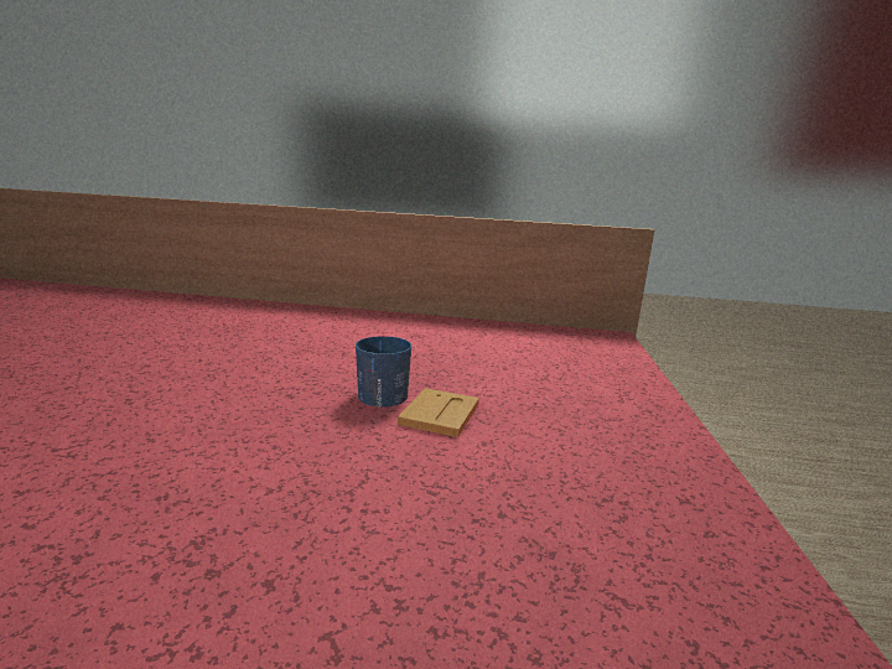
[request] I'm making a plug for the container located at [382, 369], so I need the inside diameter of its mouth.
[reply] 8 cm
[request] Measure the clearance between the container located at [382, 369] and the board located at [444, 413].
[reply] 2 cm
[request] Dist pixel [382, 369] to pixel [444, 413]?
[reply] 11 cm
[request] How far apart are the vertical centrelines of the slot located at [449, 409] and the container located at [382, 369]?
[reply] 12 cm
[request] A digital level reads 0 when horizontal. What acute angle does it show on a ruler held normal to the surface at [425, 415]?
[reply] 89 degrees
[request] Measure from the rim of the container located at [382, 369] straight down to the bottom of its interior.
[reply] 8 cm
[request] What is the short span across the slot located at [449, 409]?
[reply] 2 cm
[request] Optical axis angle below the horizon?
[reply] 17 degrees
